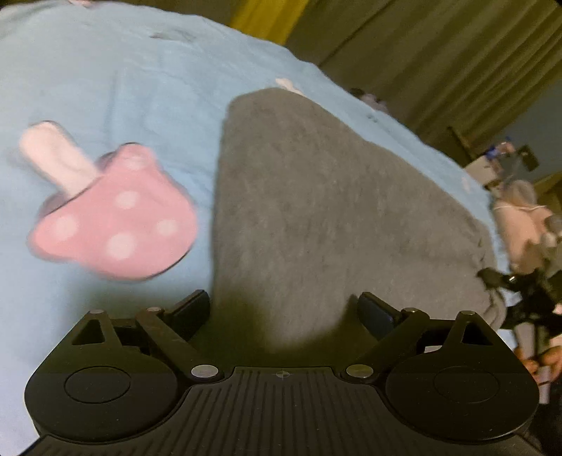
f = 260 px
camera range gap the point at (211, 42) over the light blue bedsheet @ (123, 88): 10.2 centimetres
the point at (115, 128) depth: 14.8 centimetres
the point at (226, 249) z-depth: 14.2 centimetres
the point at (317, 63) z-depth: 104.9 centimetres
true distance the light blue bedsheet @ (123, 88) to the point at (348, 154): 20.1 centimetres
